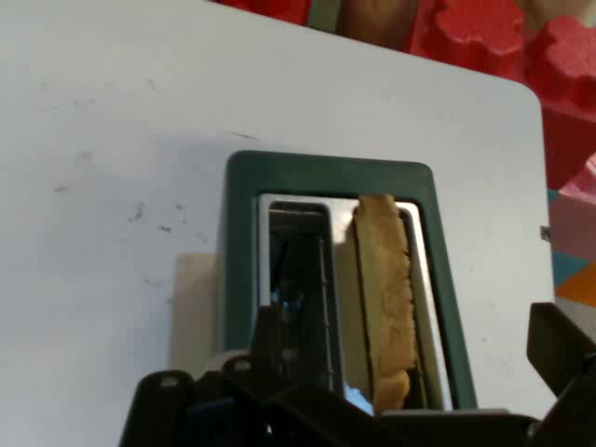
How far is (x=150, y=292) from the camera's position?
1.442 ft

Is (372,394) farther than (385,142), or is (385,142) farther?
(385,142)

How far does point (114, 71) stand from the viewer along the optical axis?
1.793 ft

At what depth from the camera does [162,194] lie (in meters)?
0.49

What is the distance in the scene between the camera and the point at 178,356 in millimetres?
419

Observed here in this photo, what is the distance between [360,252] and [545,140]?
606 mm

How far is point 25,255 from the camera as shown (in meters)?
0.44

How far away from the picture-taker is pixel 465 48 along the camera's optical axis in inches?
29.40

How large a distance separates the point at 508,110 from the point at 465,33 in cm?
18.8

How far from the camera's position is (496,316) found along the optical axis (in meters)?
0.48

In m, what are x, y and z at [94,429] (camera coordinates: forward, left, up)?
(0.385, 0.138, -0.140)

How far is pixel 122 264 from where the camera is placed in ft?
1.47

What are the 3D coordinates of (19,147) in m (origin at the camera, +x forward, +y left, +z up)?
(0.486, 0.239, 0.064)

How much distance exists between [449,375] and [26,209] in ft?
1.16

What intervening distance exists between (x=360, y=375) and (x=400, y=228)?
0.240ft

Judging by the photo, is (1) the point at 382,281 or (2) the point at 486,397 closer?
(1) the point at 382,281

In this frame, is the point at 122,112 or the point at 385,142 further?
the point at 385,142

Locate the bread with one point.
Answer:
(384,280)
